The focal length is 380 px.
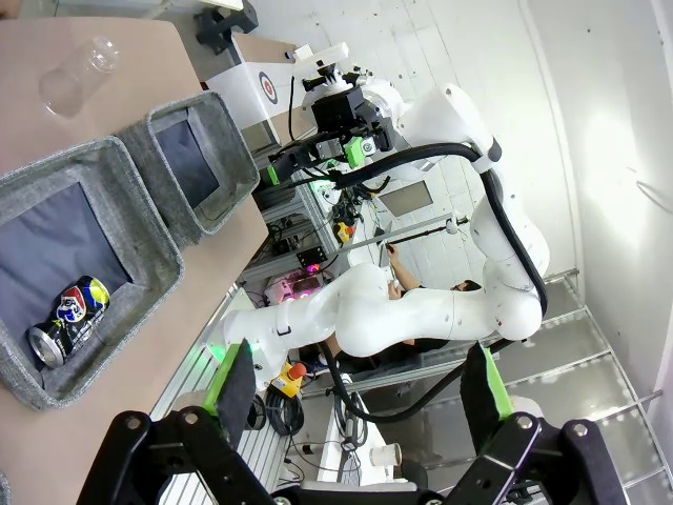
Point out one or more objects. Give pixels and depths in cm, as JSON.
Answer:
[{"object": "printed can", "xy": [68, 315], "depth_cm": 33.3}]

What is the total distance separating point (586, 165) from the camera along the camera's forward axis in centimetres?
277.8

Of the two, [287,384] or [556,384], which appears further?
[556,384]

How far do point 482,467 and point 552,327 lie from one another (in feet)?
11.402

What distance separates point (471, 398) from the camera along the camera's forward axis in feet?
0.418

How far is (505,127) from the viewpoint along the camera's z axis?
10.377ft

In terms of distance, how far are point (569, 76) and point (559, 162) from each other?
97.5 cm

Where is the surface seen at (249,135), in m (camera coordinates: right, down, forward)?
(-0.417, -0.559, 1.659)

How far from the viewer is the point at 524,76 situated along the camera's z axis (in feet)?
9.424

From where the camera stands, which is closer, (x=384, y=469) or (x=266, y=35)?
(x=384, y=469)

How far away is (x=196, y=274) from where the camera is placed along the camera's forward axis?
2.115ft

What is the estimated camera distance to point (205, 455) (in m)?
0.086

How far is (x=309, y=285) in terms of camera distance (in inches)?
104.66

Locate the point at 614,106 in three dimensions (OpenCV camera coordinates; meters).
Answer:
(1.846, -1.016, 1.964)

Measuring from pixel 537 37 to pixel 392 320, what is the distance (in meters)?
3.221

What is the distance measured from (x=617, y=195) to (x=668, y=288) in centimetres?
84.6

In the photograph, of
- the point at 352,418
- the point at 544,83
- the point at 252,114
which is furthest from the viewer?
the point at 544,83

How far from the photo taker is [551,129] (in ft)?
10.073
